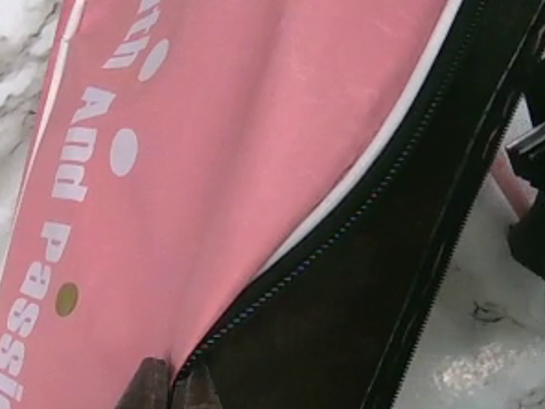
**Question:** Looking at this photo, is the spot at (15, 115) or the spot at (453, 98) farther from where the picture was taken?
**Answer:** the spot at (15, 115)

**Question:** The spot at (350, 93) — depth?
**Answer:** 6 inches

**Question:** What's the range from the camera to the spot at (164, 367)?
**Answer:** 5 inches

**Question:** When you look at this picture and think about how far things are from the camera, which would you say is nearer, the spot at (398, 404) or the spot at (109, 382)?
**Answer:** the spot at (109, 382)

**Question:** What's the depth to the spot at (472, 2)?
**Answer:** 6 inches

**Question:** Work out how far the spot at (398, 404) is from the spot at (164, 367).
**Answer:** 7 inches

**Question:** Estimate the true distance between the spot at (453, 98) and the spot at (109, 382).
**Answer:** 4 inches

